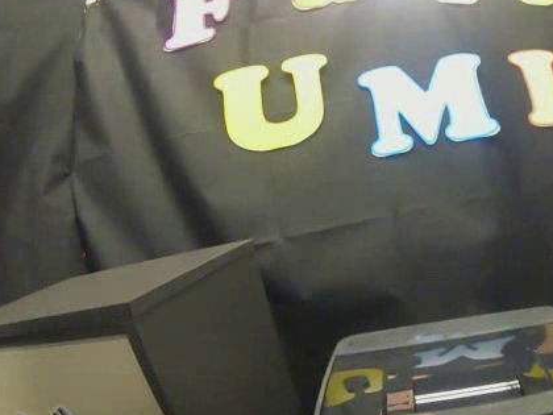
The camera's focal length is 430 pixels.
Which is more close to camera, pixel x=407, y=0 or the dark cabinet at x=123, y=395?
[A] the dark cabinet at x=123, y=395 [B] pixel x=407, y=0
A
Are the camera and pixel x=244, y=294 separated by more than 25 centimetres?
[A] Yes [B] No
A
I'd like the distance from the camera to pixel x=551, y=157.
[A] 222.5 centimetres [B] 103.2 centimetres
B
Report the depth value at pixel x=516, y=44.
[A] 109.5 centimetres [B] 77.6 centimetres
A
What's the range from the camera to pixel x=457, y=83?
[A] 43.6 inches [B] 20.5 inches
A
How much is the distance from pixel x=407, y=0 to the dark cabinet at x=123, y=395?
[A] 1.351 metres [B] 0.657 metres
A
